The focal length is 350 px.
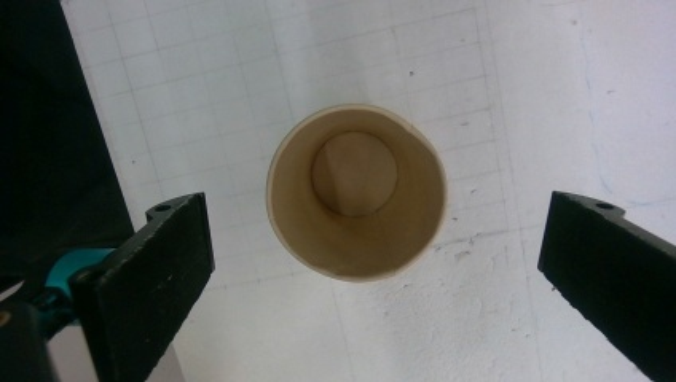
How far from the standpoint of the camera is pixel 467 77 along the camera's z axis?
206 millimetres

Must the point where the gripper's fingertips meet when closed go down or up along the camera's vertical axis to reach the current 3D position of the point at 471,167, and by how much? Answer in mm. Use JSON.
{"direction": "up", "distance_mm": 21}

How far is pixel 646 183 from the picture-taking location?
212 mm

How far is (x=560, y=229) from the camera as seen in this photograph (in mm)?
86

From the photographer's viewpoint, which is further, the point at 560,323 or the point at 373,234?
the point at 560,323

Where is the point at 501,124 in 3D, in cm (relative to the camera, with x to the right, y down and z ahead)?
(10.0, -4.0, 21.0)

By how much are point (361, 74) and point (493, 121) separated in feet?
0.28

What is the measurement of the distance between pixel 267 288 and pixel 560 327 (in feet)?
0.65

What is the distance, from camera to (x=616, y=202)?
215 millimetres

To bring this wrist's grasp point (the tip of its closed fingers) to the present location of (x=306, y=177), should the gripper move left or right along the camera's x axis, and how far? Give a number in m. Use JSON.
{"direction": "left", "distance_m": 0.027}

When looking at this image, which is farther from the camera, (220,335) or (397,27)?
(220,335)

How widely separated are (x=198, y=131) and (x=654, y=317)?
0.22 metres

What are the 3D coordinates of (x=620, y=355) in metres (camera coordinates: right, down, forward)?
(0.191, 0.112, 0.232)

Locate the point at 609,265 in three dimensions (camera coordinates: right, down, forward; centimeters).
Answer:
(5.6, 1.5, 7.0)

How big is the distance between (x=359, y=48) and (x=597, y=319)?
0.582ft

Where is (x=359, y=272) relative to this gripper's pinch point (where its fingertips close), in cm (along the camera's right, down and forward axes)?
(0.0, 2.8, 3.2)

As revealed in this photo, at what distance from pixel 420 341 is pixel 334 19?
214 millimetres

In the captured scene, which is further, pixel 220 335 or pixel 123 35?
pixel 220 335

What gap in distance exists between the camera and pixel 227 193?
223 mm

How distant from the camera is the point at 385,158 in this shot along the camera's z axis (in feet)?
0.70

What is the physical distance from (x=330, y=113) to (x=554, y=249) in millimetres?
84

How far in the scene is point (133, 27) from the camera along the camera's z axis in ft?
0.68

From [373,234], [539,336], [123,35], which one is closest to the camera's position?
[373,234]

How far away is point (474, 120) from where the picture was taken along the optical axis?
21.0 centimetres

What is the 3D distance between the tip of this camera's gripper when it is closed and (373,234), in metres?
0.08

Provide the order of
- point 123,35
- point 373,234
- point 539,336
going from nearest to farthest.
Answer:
point 373,234 < point 123,35 < point 539,336

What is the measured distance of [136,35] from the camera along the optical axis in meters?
0.21
